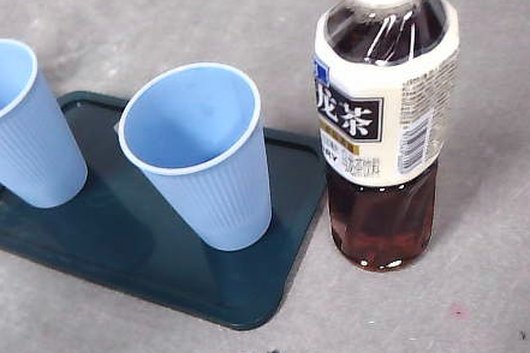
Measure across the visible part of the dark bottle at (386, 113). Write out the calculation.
Physical size ≈ 5.8 cm
Opposite edges: (317, 113), (446, 113)
Size in pixels = 446 - 317 = 129 px
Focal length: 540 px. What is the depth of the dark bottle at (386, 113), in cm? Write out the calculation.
Depth = focal length * physical size / size in pixels = 540 * 5.8 / 129 = 24.3 cm
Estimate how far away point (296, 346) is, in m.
0.343
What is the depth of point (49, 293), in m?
0.396
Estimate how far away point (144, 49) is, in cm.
50.9
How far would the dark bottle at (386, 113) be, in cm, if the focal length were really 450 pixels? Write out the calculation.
Depth = focal length * physical size / size in pixels = 450 * 5.8 / 129 = 20.2 cm
